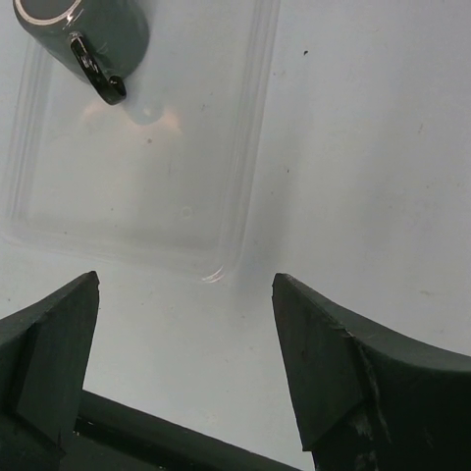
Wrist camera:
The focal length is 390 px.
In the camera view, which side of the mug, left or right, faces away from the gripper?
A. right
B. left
B. left
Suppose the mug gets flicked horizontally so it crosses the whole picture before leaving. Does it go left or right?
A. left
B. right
B. right
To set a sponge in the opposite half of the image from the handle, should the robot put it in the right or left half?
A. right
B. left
A. right
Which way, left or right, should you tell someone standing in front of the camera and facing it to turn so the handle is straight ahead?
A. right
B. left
A. right
